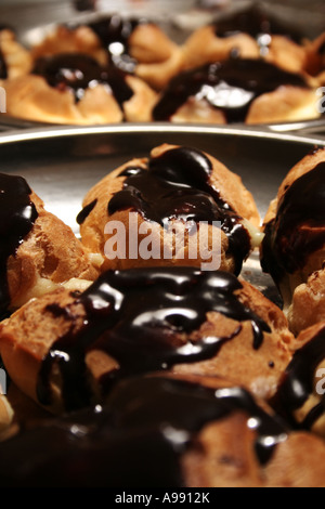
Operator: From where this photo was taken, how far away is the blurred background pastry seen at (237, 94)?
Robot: 491 mm
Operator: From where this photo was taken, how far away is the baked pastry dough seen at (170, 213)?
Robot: 298 mm
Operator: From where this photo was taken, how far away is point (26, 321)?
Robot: 260 mm
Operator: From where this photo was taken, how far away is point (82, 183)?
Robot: 382 mm
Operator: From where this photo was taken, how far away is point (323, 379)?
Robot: 249 mm
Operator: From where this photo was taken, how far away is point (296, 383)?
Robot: 249 mm
